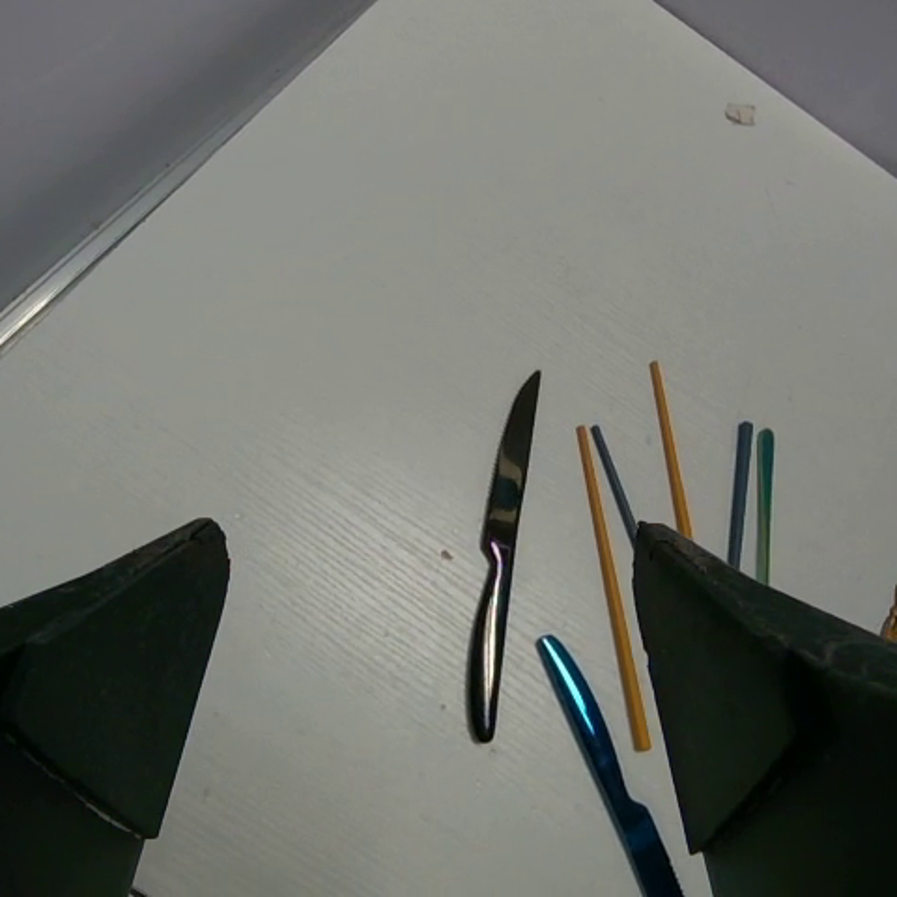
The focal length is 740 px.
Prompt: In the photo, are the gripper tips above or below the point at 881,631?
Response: above

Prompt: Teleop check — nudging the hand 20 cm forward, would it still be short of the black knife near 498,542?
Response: no

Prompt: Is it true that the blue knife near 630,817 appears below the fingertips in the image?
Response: yes

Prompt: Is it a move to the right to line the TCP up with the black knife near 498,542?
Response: yes

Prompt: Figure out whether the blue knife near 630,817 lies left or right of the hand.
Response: right

